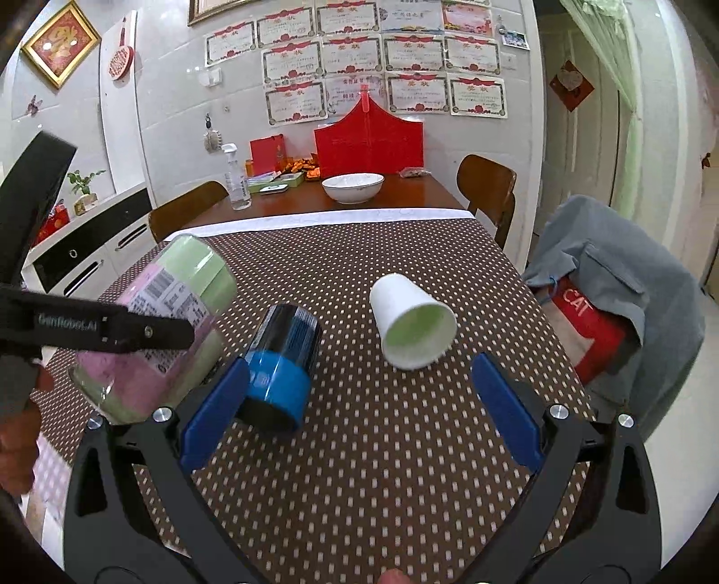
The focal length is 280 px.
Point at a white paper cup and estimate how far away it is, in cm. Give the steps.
Location: (418, 327)
Edges: (404, 275), (426, 365)
Apparent size = √((426 − 404)² + (365 − 275)²) = 93 px
True size ≈ 9.6 cm
Depth = focal length × true size ÷ apparent size = 280 × 9.6 ÷ 93 = 28.9 cm
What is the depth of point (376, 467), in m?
0.177
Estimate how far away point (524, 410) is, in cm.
7.0
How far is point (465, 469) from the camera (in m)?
0.165
